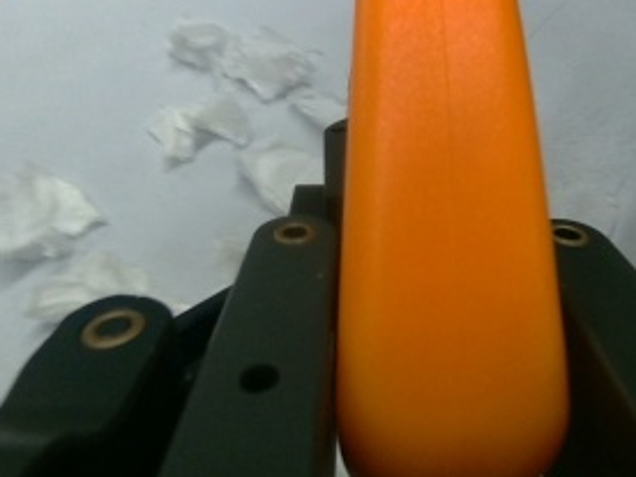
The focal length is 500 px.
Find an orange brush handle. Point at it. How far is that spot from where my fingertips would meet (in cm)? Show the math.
Where the fingertips would meet: at (391, 185), depth: about 10.8 cm
Orange brush handle: at (452, 358), depth: about 6.2 cm
Forward = object depth - fingertip depth = 6.2 - 10.8 = -4.6 cm
Right of the fingertips: about 0.6 cm
Down from the fingertips: about 2.3 cm
Distance = sqrt(forward^2 + right^2 + down^2) = sqrt((-4.6)^2 + 0.6^2 + 2.3^2) = 5.2 cm
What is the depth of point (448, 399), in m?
0.060
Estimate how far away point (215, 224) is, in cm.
22.3
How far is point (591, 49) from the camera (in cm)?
31.2
